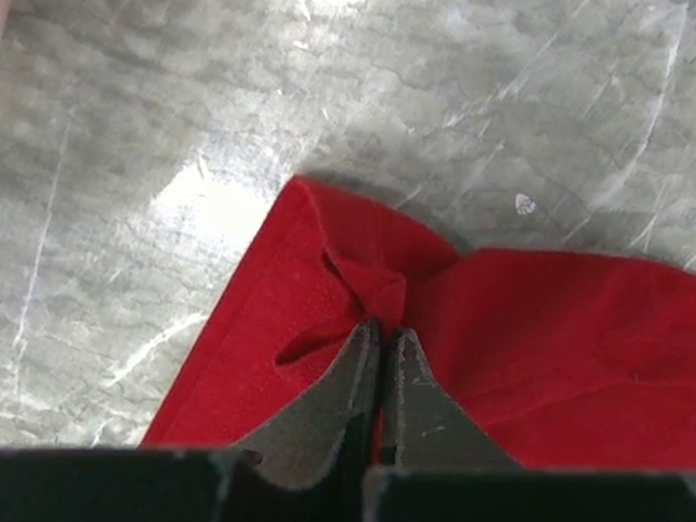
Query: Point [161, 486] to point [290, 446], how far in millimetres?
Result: 49
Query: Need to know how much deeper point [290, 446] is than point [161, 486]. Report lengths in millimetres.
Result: 47
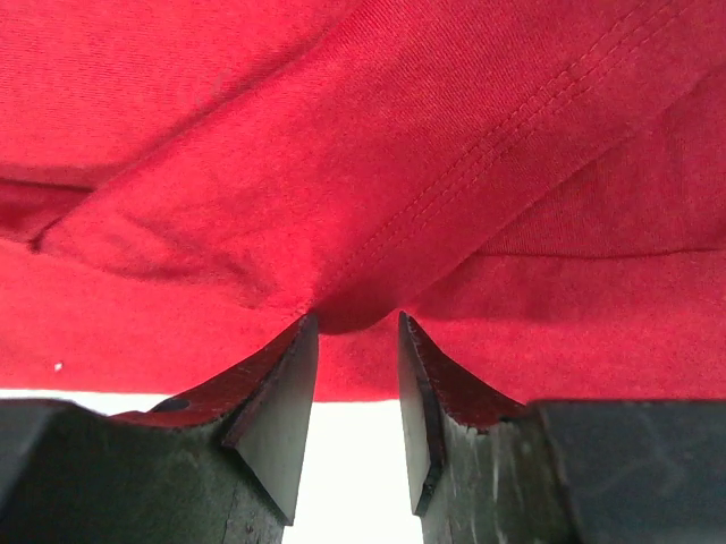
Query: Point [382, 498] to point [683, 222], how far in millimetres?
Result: 184
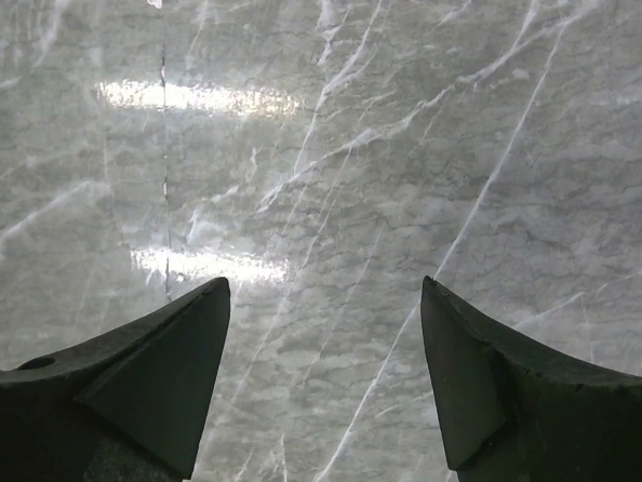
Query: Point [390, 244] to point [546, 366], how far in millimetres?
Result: 180
